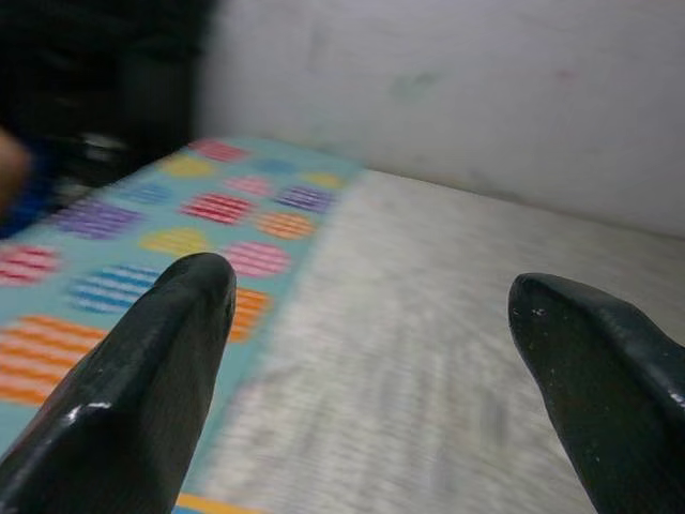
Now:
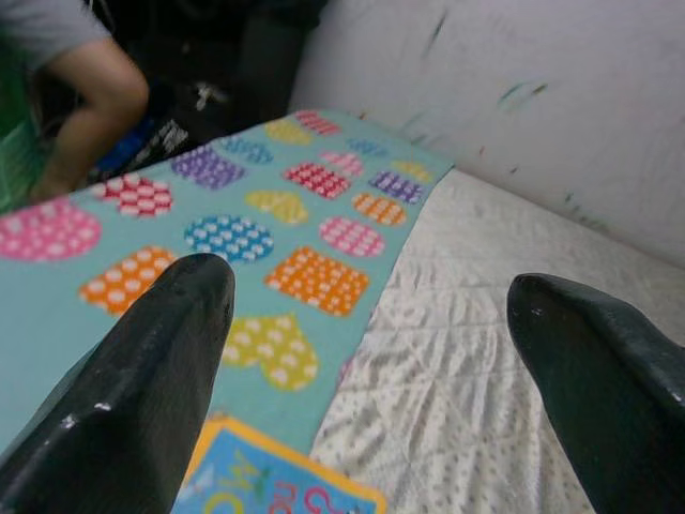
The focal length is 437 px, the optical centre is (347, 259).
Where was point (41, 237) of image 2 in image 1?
out of view
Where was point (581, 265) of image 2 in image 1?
[493, 237]
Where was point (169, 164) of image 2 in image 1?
[50, 225]
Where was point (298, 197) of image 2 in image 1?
[197, 231]
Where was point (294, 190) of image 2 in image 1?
[193, 224]
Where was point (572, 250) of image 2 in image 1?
[483, 224]
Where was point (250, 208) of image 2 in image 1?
[145, 252]
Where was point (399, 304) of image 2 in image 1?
[301, 316]
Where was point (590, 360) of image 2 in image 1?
on the gripper
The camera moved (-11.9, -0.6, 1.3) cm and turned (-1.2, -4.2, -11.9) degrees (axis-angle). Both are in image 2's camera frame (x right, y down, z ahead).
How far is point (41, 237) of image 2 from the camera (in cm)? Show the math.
Same point in image 1: out of view, so can't triangulate
Depth by eye ≈ 54.4 cm
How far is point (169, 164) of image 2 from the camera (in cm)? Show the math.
Same point in image 1: (50, 225)
Lens distortion: small
Without the rotation = (50, 225) rotated by (1.2, 4.2, 11.9) degrees = (107, 163)
Shift in x = 107 - 169 = -62 px
Pixels from centre = 107 - 347 = -240 px
Depth = (focal length × move right - pixels from centre × move ahead) / shift = (437 × (-11.9) - (-240) × 1.3) / (-62) = (-5200.3 - (-312)) / (-62) = -4888.3 / (-62) = 78.8 cm
